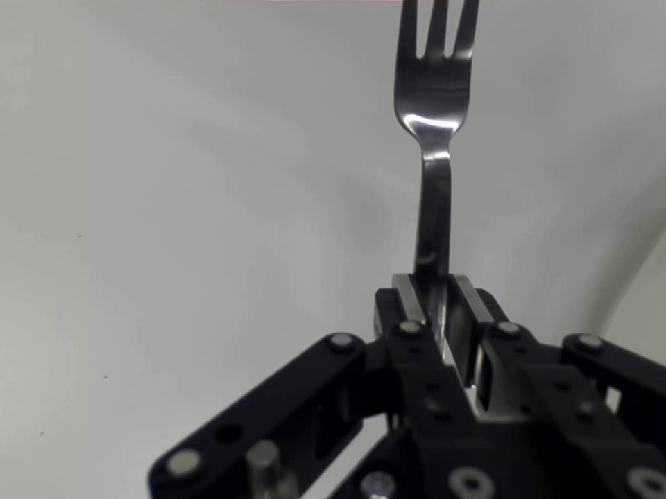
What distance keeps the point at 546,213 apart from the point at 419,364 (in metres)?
0.134

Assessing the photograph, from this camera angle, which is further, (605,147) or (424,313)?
(605,147)

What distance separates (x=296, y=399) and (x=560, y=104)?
17.7cm

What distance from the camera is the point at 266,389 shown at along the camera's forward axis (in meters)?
0.101

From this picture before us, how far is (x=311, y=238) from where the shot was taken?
0.711 feet

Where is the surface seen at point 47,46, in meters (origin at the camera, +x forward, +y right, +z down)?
(0.214, -0.128, -0.091)

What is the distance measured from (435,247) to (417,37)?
0.072 meters

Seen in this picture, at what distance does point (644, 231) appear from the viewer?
0.208 m

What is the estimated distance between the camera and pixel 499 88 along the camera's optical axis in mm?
205

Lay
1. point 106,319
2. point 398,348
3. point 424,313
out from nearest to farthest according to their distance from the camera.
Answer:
point 398,348, point 424,313, point 106,319

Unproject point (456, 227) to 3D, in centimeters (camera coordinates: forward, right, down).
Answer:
(21.2, 5.6, -1.0)

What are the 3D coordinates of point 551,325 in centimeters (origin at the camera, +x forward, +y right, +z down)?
(21.4, 9.9, 3.4)

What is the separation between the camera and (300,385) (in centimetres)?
10.2

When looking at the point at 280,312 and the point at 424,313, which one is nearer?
the point at 424,313

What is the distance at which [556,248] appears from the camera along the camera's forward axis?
21.1 cm

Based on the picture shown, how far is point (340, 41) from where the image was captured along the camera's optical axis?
0.679 feet

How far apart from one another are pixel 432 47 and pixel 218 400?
17.9 centimetres

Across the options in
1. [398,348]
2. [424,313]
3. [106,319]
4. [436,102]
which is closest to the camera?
[398,348]

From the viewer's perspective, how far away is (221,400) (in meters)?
0.228

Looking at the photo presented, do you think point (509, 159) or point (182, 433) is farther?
point (182, 433)

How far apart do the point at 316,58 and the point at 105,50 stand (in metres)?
0.094

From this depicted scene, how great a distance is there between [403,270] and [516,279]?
0.051m

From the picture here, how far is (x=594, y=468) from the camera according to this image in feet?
0.234
